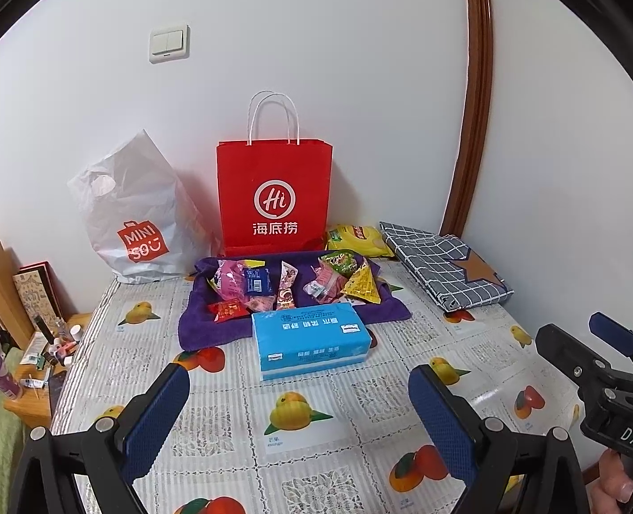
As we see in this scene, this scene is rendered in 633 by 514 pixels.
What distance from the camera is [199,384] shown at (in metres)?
0.322

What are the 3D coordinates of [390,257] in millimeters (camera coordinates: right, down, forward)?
(192, -2, 701)

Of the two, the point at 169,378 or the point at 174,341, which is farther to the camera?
the point at 174,341

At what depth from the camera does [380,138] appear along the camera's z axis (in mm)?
649

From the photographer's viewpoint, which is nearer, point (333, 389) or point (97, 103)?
point (333, 389)

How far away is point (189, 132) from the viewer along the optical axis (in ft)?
1.691

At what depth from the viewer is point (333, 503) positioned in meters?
0.199

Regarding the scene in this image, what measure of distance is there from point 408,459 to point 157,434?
0.991 feet

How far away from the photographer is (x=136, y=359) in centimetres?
33.8

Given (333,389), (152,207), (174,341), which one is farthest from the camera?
(152,207)

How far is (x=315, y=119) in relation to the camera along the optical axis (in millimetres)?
585

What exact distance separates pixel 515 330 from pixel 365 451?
0.430 m

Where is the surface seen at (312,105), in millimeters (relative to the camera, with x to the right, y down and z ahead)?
(-4, -351, 565)

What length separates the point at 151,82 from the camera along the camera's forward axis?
0.424 meters

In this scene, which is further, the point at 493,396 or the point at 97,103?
the point at 97,103

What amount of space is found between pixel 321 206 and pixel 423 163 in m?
0.368

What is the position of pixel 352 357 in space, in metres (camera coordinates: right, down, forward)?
(0.052, 0.142, 0.370)

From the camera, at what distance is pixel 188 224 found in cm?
50.6

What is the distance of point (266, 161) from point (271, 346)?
0.352 meters

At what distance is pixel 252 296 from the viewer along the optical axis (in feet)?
1.510

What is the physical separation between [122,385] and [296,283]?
37.7cm

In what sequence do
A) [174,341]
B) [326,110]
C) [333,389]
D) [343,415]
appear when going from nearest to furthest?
1. [343,415]
2. [333,389]
3. [174,341]
4. [326,110]

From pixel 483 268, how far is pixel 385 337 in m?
0.407
